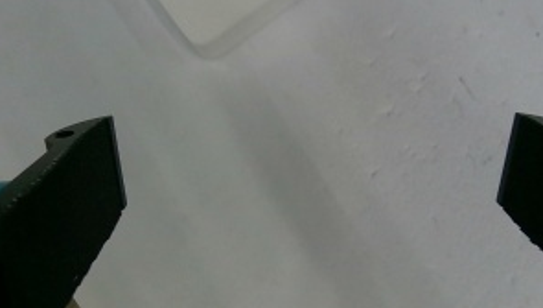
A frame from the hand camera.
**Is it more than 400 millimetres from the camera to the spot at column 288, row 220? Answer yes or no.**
no

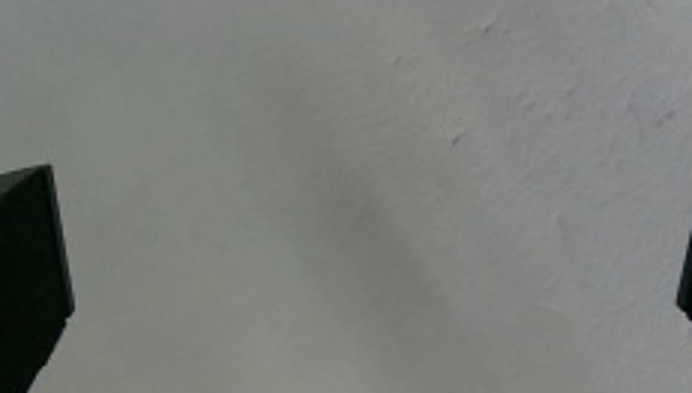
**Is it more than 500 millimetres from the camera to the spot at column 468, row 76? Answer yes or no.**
no

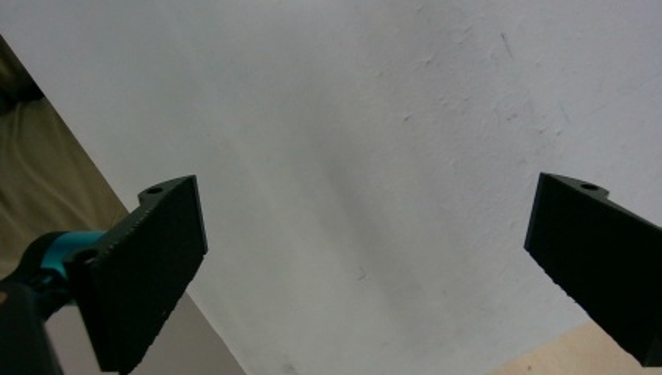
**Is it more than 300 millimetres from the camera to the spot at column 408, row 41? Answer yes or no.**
no

